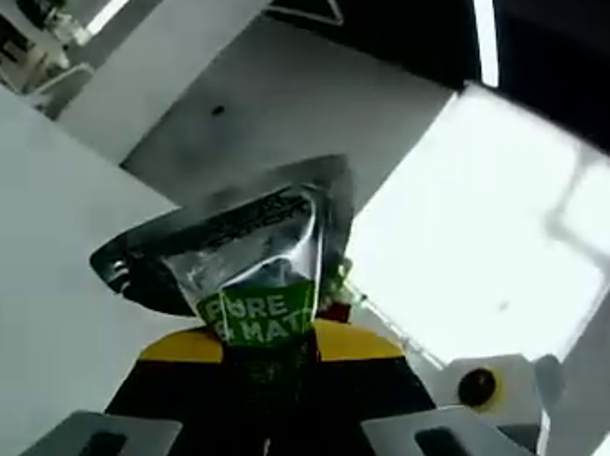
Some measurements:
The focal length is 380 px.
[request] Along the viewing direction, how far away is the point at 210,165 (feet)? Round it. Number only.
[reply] 11
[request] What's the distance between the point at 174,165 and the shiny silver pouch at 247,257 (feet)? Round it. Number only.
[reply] 12
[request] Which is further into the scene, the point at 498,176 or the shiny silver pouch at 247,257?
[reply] point at 498,176
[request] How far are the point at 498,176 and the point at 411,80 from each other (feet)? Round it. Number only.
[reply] 4
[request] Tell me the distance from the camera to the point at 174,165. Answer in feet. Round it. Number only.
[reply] 11
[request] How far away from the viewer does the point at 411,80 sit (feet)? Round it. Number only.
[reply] 10
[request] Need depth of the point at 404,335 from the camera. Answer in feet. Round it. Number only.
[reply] 8
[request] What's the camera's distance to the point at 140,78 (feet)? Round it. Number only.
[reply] 8
